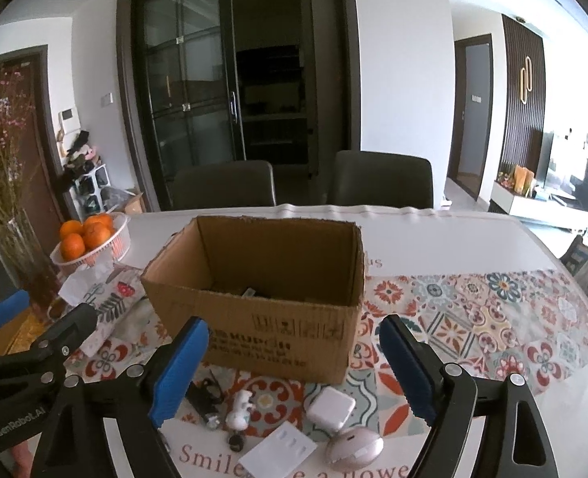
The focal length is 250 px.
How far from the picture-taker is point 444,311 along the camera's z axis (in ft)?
1.150

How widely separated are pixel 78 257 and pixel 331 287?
553 mm

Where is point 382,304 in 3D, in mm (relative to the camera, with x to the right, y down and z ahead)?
(145, 105, 383)

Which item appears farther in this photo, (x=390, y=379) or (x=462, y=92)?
(x=462, y=92)

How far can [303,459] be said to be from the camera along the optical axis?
0.600ft

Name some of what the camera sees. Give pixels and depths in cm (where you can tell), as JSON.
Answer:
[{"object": "white charger cube", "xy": [331, 408], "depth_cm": 22.2}, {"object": "cardboard box", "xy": [265, 292]}]

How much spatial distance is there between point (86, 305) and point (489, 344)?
478mm

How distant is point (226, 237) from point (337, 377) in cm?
23.5

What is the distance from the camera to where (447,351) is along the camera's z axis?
0.287 metres

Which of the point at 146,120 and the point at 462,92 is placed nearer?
the point at 146,120

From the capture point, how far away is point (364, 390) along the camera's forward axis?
0.262m

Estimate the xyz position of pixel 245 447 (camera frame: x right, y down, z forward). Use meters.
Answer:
(-0.054, 0.230, 0.204)

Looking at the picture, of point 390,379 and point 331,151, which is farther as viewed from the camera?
point 331,151

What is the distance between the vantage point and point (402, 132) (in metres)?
1.281

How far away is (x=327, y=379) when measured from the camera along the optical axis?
0.851ft

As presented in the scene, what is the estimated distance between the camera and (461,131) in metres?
2.787

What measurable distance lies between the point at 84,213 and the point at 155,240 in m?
1.622

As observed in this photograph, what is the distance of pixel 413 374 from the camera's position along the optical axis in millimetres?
73
